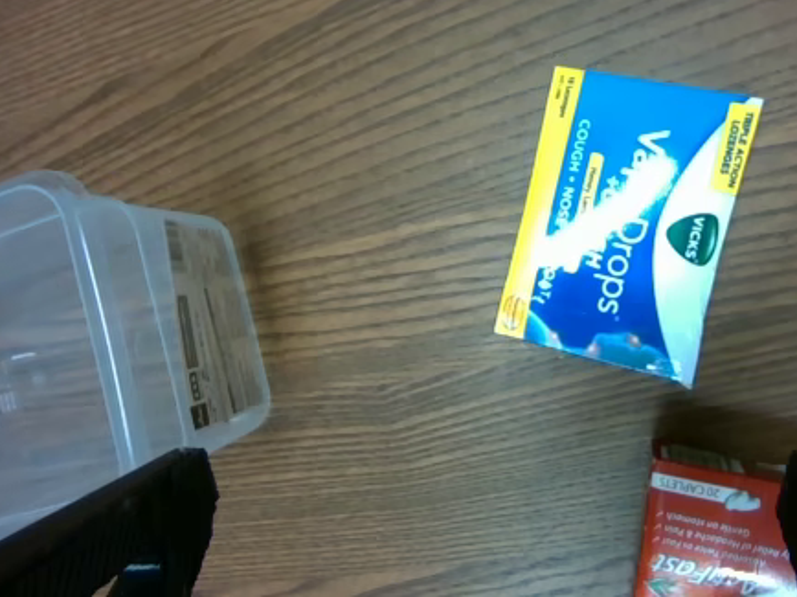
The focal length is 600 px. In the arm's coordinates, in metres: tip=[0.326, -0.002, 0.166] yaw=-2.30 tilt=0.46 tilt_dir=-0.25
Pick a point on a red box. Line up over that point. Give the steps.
Red box: pixel (711, 548)
Going straight down, the gripper lands at: (573, 343)
Error right in the picture ≈ 0.052 m
Error up in the picture ≈ -0.075 m
Picture right, in the arm's axes = (cos(yaw), sin(yaw)) = (cos(-2.30), sin(-2.30)) = (-0.666, -0.746)
Picture up, in the arm's axes = (-sin(yaw), cos(yaw)) = (0.746, -0.666)
Move = error right × picture right + error up × picture up = 0.052 × (-0.666, -0.746) + (-0.075) × (0.746, -0.666) = (-0.091, 0.011) m
Goal = tip + move = (0.326, -0.002) + (-0.091, 0.011) = (0.235, 0.009) m
Distance to move = √((-0.091)² + 0.011²) = 0.092 m
Lined up to begin with (within 0.02 m)? 0.092 ≥ 0.02, so no
